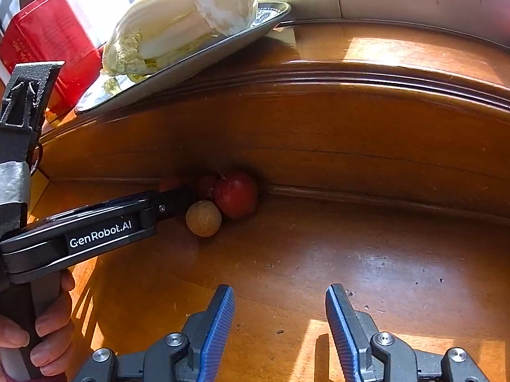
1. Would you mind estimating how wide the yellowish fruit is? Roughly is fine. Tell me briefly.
Looks like 3 cm.
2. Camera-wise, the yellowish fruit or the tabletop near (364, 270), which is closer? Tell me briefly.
Looks like the tabletop.
